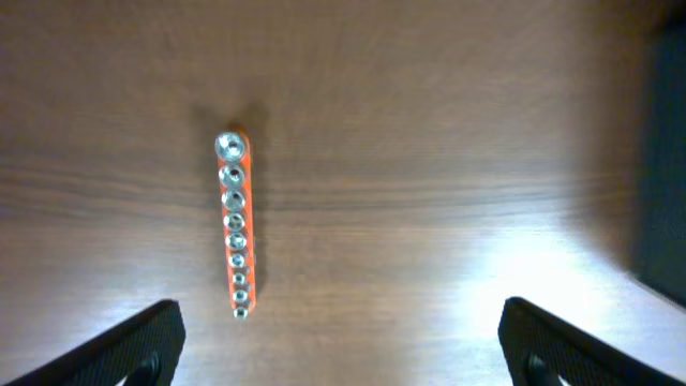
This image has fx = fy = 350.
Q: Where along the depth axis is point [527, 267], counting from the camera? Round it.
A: Roughly 26 cm.
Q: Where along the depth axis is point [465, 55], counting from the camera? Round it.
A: Roughly 20 cm.
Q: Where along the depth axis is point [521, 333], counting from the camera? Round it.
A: Roughly 9 cm.
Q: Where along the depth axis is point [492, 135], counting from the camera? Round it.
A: Roughly 22 cm.
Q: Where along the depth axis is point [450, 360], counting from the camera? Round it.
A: Roughly 28 cm.
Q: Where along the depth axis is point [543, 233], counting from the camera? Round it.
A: Roughly 25 cm.
